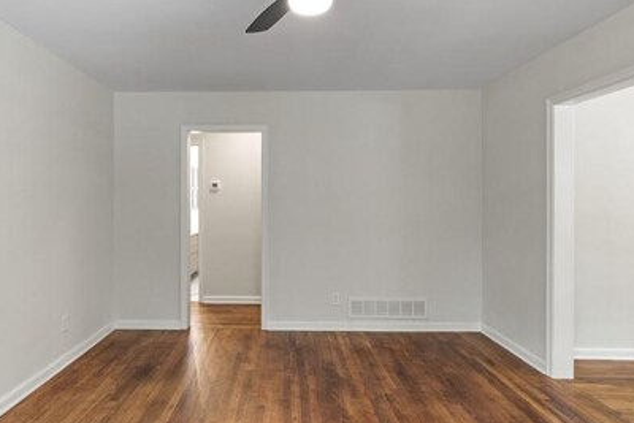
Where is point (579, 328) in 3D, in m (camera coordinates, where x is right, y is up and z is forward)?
(2.15, -0.97, 3.91)

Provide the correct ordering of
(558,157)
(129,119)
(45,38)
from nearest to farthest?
(45,38) → (558,157) → (129,119)

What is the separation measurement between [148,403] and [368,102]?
3376 millimetres

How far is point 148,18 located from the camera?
2571mm

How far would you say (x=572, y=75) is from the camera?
3.22 metres

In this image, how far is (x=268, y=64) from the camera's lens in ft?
11.6

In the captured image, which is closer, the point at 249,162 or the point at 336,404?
the point at 336,404

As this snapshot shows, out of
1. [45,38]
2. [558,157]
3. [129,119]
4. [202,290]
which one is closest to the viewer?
[45,38]

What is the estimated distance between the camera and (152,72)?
367 cm

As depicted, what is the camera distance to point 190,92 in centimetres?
440

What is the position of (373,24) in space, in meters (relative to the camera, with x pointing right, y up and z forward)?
(0.34, 1.17, 2.80)

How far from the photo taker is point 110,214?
4302mm

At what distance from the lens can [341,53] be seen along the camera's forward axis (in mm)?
3330

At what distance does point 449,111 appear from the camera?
463cm

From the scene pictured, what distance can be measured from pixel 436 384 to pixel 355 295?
144cm

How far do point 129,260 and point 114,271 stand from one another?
7.3 inches

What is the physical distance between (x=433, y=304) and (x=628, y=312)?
156 centimetres

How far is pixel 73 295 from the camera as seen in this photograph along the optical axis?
3517mm

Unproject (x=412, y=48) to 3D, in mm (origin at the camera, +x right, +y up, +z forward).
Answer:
(679, 1195, 3298)

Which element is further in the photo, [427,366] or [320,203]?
[320,203]

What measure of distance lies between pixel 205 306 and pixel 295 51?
11.8 ft

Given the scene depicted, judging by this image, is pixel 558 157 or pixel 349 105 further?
pixel 349 105

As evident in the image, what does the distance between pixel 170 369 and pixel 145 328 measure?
1.20 m
